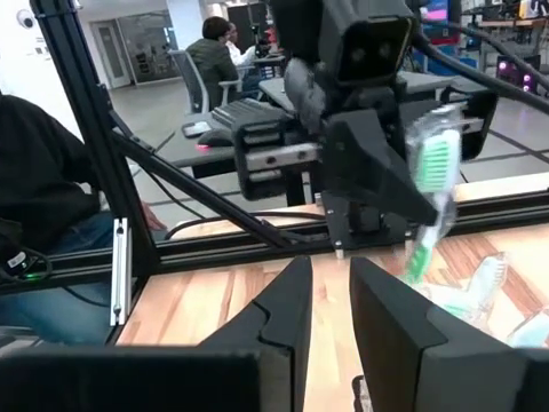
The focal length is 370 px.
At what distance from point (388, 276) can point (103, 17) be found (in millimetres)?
5740

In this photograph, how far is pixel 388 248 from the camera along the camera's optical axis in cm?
56.6

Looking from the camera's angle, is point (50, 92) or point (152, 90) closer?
point (50, 92)

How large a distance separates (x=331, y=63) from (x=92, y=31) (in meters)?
5.60

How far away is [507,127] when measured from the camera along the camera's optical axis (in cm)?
347.4

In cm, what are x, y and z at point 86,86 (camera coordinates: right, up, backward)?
(-23.8, 15.2, -48.2)

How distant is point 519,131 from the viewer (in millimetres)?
3359

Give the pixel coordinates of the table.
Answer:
(238,300)

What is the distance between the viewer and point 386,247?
569 millimetres

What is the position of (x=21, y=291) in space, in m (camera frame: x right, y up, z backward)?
(-0.415, -0.140, -0.628)

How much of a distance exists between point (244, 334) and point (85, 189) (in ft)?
4.50

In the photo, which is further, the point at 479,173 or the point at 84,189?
the point at 479,173

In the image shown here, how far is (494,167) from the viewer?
276.6cm

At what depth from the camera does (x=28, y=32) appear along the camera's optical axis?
3407 mm

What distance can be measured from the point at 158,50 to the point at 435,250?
530.3 centimetres

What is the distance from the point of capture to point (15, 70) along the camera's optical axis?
11.277 ft

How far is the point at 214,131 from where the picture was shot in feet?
3.33

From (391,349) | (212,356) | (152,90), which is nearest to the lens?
(212,356)
